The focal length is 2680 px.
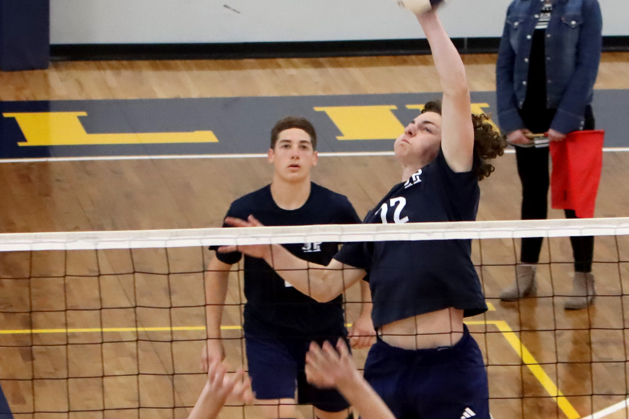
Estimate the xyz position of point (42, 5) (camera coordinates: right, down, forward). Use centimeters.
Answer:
(-253, -190, 2499)

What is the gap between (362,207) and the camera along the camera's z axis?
1959 cm

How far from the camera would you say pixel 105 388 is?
14.9 meters

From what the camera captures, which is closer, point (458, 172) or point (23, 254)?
point (458, 172)

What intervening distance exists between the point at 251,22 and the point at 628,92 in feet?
12.9

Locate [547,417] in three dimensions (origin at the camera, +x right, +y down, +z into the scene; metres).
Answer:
(1.27, 1.14, 14.62)

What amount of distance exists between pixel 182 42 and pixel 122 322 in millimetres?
10437

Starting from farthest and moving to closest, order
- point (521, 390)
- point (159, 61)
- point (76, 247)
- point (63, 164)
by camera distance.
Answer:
point (159, 61), point (63, 164), point (521, 390), point (76, 247)

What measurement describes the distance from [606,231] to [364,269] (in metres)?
1.44

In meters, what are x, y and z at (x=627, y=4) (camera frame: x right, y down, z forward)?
(3.18, -2.09, 27.25)

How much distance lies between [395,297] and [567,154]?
19.7 ft

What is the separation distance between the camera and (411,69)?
26.2 m

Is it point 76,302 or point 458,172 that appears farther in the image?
point 76,302

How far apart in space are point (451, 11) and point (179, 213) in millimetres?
8052

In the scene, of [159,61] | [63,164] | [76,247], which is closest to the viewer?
[76,247]

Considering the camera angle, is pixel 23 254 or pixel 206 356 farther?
pixel 23 254

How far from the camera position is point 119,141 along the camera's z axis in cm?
2236

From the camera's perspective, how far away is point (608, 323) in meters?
16.7

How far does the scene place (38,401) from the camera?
1455cm

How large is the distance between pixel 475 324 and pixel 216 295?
4.61m

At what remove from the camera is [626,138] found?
2286 cm

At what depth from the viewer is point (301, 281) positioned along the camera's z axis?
36.7ft

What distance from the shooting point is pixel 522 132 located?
54.7 feet
